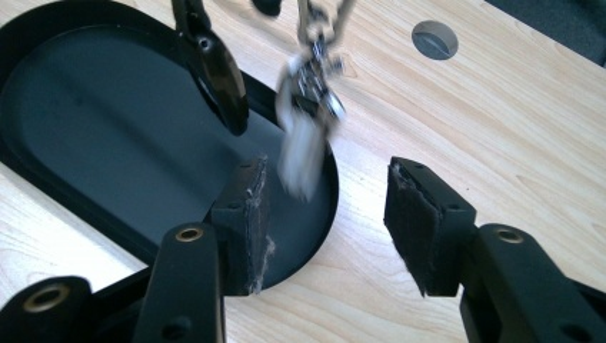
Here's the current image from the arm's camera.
Between point (x=436, y=19) and point (x=66, y=260), the nearer to the camera turns out to be point (x=66, y=260).
The straight-line distance between point (x=386, y=290) and point (x=170, y=40) is 272 millimeters.
The depth of point (x=170, y=40) is 264 millimeters.
The vector from point (x=187, y=250) to point (x=436, y=19) has a length of 361 millimeters.
Weighing point (x=386, y=290) against point (x=187, y=250) for camera distance, the nearer is point (x=187, y=250).
The camera sees point (x=212, y=169) at a depth of 252 millimeters.
